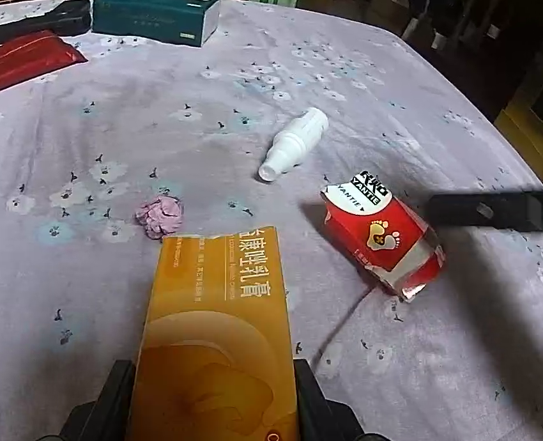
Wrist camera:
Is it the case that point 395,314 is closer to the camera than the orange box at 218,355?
no

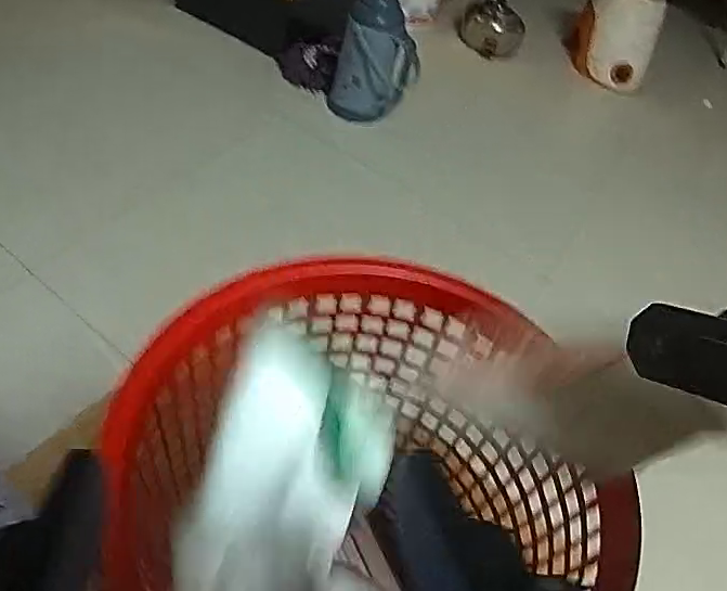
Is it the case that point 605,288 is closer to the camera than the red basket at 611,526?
no

